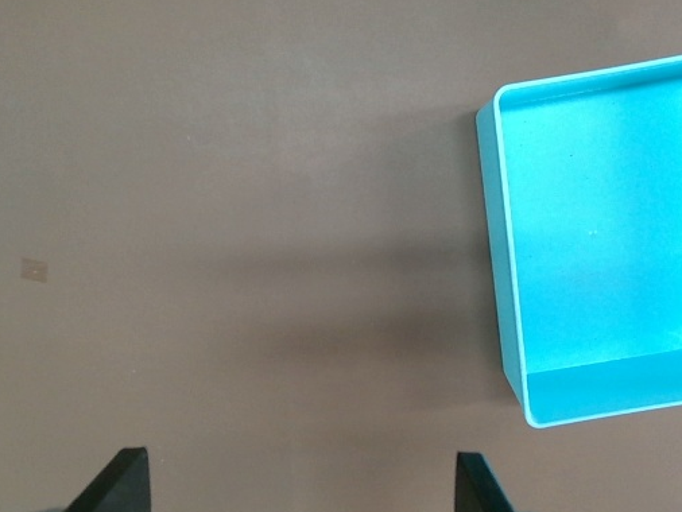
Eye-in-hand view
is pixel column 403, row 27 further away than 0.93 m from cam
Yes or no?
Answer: No.
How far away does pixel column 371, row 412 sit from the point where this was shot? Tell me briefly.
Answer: In camera coordinates, pixel column 371, row 412 has a depth of 0.589 m.
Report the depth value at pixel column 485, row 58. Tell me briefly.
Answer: In camera coordinates, pixel column 485, row 58 has a depth of 0.529 m.
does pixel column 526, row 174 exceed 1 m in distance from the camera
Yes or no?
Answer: No.
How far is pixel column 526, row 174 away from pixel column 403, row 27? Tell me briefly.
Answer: The distance of pixel column 526, row 174 from pixel column 403, row 27 is about 0.195 m.
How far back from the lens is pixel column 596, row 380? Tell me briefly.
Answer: From the viewpoint of this photo, pixel column 596, row 380 is 0.542 m away.
